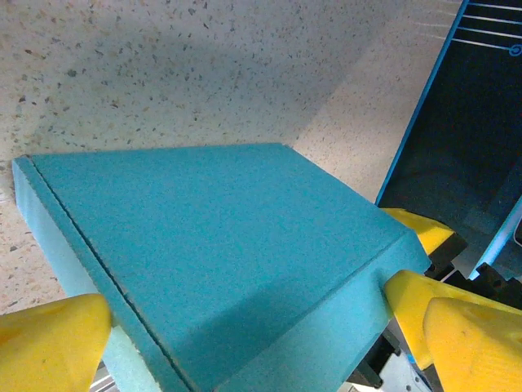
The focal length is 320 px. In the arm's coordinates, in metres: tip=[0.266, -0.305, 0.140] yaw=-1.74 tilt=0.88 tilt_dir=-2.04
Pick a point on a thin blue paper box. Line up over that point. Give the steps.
Thin blue paper box: pixel (240, 265)
Going straight down, the gripper lands at: (106, 183)
Gap right in the image ≈ 0.017 m
Gap up in the image ≈ -0.018 m
Image right, in the arm's axes = (cos(yaw), sin(yaw)) = (cos(-1.74), sin(-1.74)) = (-0.168, -0.986)
Image up, in the arm's axes = (-sin(yaw), cos(yaw)) = (0.986, -0.168)
Move = gap right * image right + gap up * image up = 0.017 * (-0.168, -0.986) + (-0.018) * (0.986, -0.168) = (-0.021, -0.014) m
Target = tip + move = (0.266, -0.305) + (-0.021, -0.014) = (0.245, -0.319) m
Distance to move = sqrt((-0.021)^2 + (-0.014)^2) = 0.025 m
Already lined up (within 0.02 m)? 0.025 >= 0.02, so no
